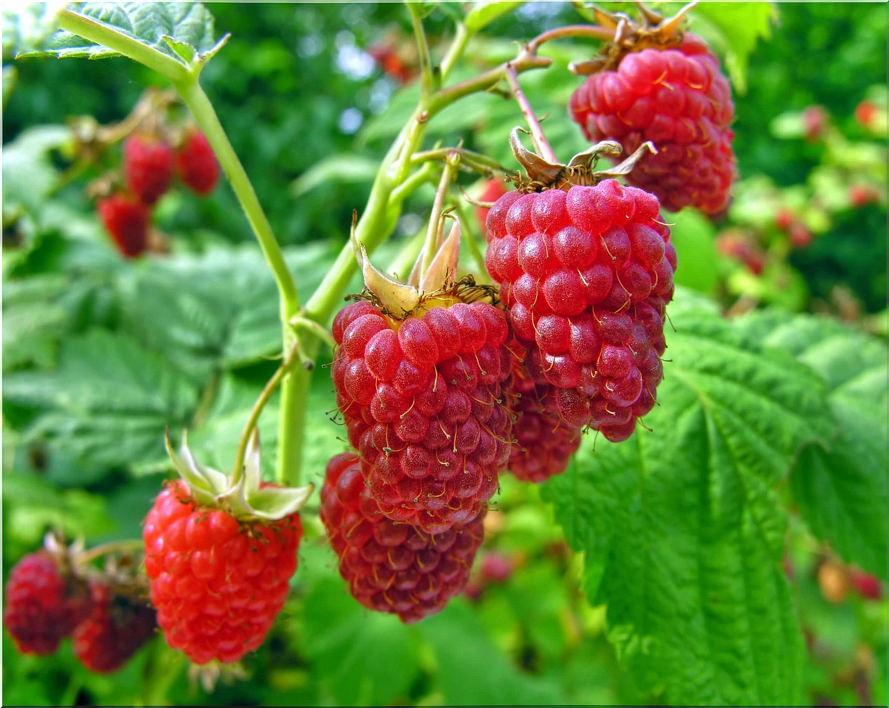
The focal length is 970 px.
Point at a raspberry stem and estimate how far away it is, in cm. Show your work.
Pixel: (530, 116)
Edges: (507, 64), (554, 164)
Apparent size = sqrt((554 - 507)^2 + (164 - 64)^2) = 110 px
Physical size: about 1.0 cm
Distance from the camera = focal length * physical size / apparent size = 970 * 1.0 / 110 = 8.8 cm
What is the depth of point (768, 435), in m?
0.122
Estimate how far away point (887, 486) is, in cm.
13.7
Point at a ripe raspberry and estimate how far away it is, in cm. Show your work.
Pixel: (587, 295)
Edges: (562, 190), (621, 439)
Apparent size = sqrt((621 - 562)^2 + (439 - 190)^2) = 256 px
Physical size: about 2.3 cm
Distance from the camera = focal length * physical size / apparent size = 970 * 2.3 / 256 = 8.7 cm
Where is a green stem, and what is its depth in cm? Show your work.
Pixel: (241, 191)
Edges: (189, 79), (298, 309)
Apparent size = sqrt((298 - 189)^2 + (309 - 79)^2) = 255 px
Physical size: about 2.7 cm
Distance from the camera = focal length * physical size / apparent size = 970 * 2.7 / 255 = 10.3 cm
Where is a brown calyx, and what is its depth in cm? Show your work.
Pixel: (574, 166)
Edges: (510, 177), (656, 152)
Apparent size = sqrt((656 - 510)^2 + (177 - 152)^2) = 148 px
Physical size: about 1.4 cm
Distance from the camera = focal length * physical size / apparent size = 970 * 1.4 / 148 = 9.2 cm
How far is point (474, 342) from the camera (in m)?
0.085
